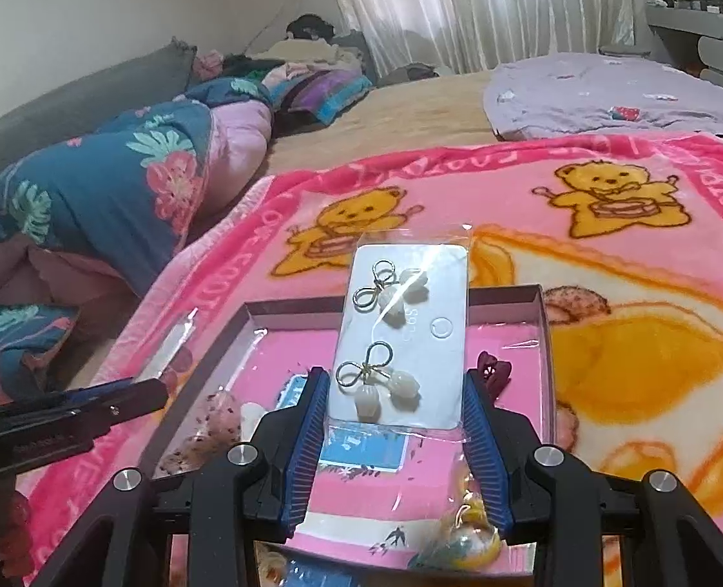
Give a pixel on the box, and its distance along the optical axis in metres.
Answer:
(545, 349), 0.262 metres

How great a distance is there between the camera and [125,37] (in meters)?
1.501

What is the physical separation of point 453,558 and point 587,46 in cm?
288.5

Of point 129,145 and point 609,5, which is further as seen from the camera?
point 609,5

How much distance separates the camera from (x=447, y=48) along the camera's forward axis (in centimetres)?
221.4

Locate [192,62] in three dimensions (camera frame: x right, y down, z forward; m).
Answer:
(-0.932, -1.212, 1.712)

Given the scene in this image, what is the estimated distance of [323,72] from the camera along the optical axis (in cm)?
137.3

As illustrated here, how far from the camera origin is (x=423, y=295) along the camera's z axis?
12.7cm

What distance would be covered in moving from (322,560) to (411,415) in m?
0.149

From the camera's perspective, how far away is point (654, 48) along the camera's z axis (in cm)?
178.0

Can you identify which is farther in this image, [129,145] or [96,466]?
[129,145]

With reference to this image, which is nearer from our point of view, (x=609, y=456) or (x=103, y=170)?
(x=609, y=456)

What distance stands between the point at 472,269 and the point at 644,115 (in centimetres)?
57.5

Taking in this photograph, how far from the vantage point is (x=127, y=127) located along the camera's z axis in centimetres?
69.0

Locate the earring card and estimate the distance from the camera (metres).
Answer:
(402, 349), 0.119 metres

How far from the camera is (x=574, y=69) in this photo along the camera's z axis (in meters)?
1.075

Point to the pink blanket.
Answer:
(721, 323)

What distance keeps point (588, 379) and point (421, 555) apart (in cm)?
17.4

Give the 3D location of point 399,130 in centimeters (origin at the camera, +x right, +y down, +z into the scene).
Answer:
(9.1, -40.7, 92.6)

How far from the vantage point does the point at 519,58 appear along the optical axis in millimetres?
2110
